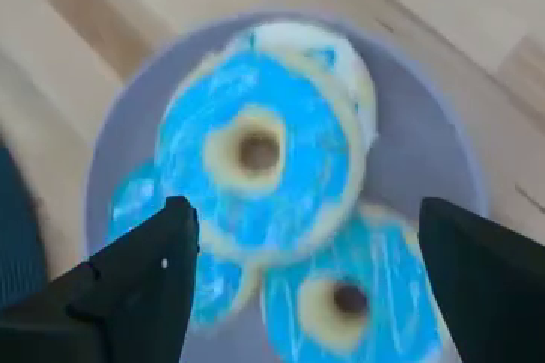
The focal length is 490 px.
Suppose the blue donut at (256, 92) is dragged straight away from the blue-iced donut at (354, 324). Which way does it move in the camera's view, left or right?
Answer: left
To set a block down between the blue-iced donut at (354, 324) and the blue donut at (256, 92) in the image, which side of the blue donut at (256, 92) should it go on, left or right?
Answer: right
